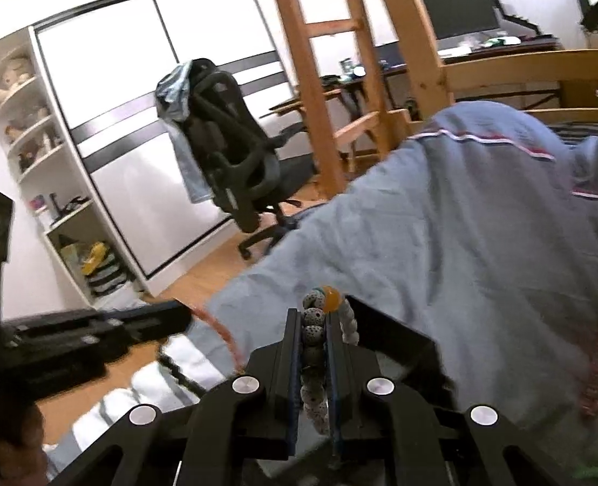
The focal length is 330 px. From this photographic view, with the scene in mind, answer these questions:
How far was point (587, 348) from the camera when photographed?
7.62 inches

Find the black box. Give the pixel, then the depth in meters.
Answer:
(401, 341), 0.263 meters

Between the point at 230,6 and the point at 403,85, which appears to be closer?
the point at 403,85

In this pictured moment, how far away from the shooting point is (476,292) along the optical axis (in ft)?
0.96

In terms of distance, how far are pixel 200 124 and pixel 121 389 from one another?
1.26m

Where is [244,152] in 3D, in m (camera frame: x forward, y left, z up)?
(1.460, 0.247, 0.406)

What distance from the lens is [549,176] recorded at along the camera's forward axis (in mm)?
339

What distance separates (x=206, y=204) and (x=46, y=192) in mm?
1154

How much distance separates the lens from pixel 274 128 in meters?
2.22

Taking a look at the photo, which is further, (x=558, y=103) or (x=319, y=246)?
(x=558, y=103)

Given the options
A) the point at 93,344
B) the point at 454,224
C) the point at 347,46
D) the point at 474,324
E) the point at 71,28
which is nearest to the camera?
the point at 93,344

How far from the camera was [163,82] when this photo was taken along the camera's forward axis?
1.19 m

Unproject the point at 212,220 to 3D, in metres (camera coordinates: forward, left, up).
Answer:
(2.254, 0.599, 0.152)

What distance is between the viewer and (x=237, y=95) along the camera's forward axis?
126.9 cm

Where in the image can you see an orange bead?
(331, 299)

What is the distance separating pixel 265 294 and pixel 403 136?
712mm

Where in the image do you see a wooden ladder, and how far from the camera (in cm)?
(315, 28), 61.4 cm

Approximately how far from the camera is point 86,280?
6.098 feet

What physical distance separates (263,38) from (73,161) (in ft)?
5.78

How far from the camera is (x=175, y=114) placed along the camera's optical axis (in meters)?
1.26
